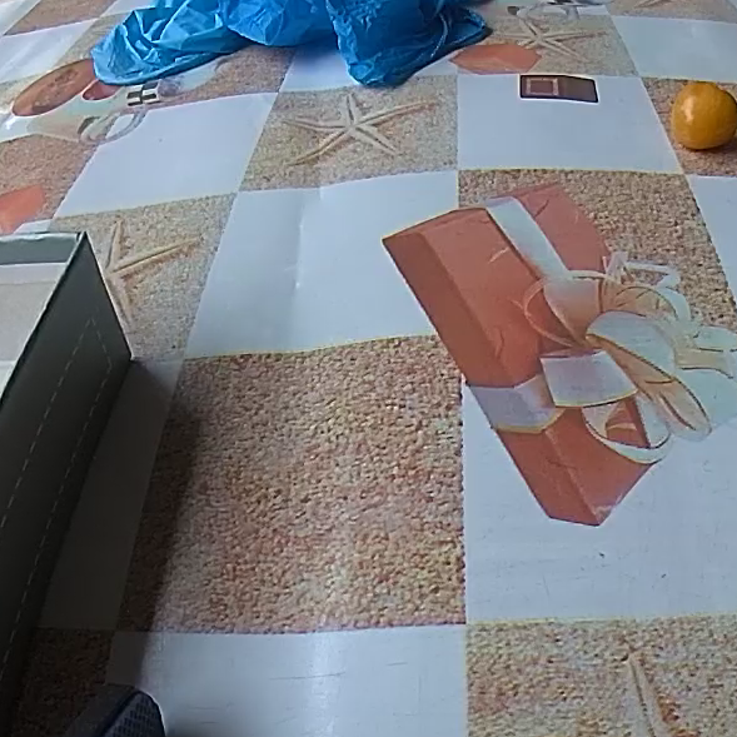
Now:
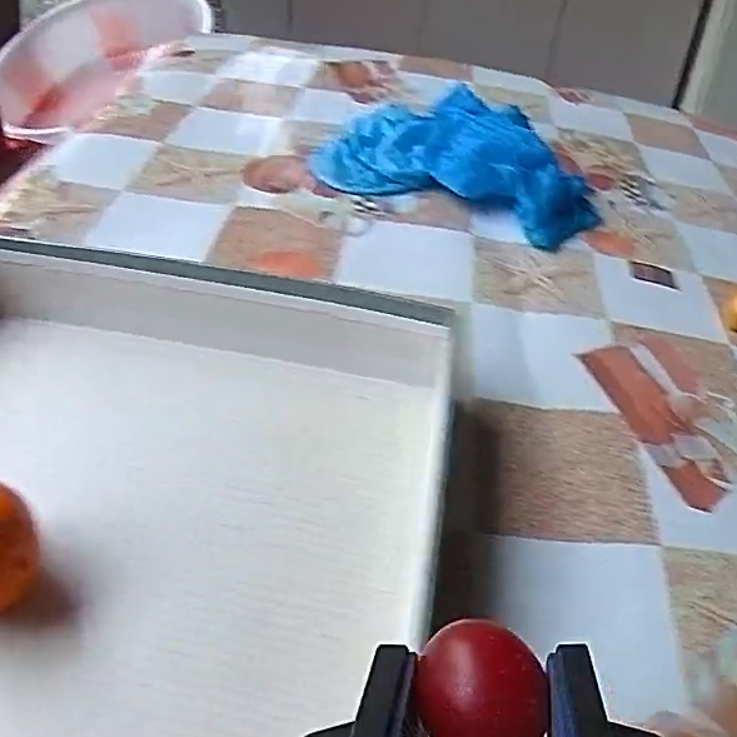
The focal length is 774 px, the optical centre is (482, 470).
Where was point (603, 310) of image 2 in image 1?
[453, 156]
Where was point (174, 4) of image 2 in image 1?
out of view
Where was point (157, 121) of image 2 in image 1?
out of view
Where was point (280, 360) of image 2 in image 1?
out of view
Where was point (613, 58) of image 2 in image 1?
out of view
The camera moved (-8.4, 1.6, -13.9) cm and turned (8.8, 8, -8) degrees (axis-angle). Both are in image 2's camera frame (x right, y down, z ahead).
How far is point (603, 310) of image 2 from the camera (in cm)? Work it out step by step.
In image 1: (453, 156)
Lens distortion: too large to triangulate
Depth by eye ≈ 35.3 cm
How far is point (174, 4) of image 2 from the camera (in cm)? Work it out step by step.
In image 1: out of view, so can't triangulate
Depth by eye ≈ 102.1 cm
